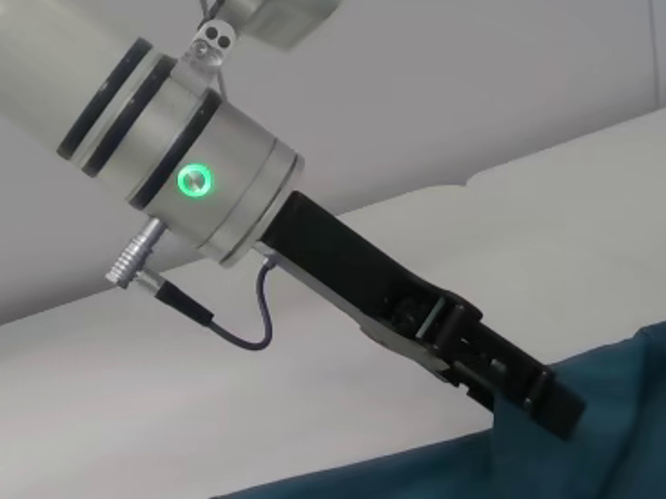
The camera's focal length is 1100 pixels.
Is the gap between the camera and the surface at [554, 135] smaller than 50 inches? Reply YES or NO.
YES
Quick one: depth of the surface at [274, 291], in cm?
about 74.4 centimetres
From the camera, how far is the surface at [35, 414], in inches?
about 25.6 inches
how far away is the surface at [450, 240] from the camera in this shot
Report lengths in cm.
about 76.9 centimetres
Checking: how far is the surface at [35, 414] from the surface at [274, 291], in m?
about 0.177 metres
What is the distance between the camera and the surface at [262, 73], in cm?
about 79.0 centimetres
